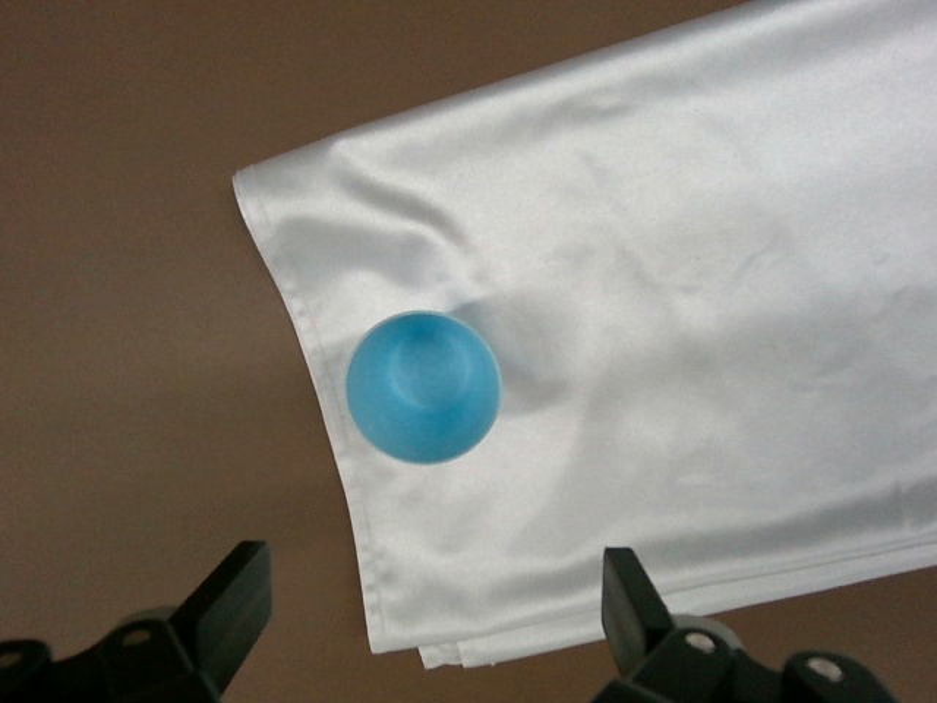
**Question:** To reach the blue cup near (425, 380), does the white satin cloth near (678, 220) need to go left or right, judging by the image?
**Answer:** Left

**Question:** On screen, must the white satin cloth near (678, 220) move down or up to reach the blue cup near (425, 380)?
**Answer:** Down

